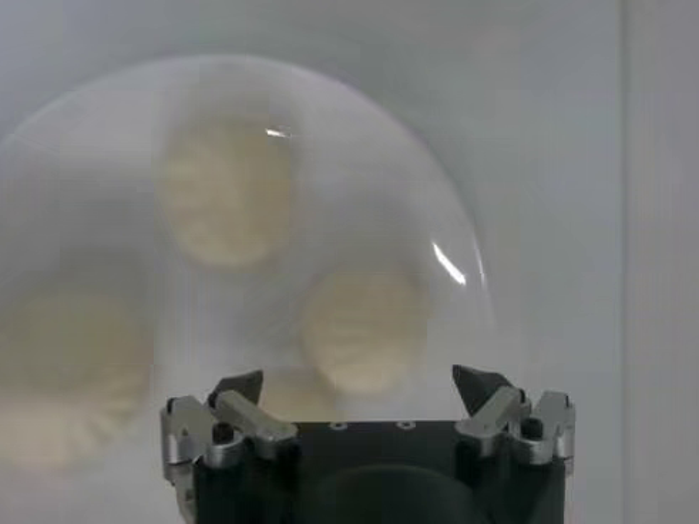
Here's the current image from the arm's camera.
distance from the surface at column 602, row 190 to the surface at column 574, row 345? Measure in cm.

approx. 13.5 cm

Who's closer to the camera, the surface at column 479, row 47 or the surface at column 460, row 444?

the surface at column 460, row 444

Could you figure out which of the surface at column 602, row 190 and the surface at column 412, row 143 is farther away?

the surface at column 602, row 190

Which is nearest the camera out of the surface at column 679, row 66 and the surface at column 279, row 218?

the surface at column 279, row 218

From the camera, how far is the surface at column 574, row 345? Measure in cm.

approx. 38.3 cm

